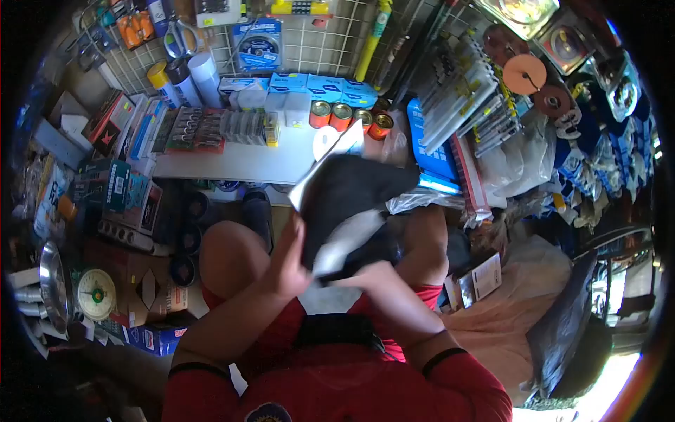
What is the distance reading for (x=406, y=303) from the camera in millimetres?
320

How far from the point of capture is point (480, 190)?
0.555m

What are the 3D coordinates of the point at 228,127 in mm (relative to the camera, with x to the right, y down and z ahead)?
(-275, -219, 469)

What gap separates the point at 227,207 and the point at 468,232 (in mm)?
926

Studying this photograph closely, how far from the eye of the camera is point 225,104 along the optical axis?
1.623 ft

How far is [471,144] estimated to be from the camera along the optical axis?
576 mm

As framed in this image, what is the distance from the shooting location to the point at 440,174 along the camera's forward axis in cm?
54.8

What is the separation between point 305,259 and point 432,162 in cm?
47.8

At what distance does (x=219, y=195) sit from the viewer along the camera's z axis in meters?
0.752

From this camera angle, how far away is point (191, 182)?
666 mm

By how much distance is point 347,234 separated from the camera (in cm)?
20.7

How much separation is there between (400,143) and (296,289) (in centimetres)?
47.8

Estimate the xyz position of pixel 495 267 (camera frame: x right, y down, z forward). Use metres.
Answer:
(0.566, 0.190, 0.605)

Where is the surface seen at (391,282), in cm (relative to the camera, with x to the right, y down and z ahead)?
(8.4, 10.4, 31.7)

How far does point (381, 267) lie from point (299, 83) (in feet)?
1.529

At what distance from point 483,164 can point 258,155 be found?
67.0 cm

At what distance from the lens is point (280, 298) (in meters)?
0.253
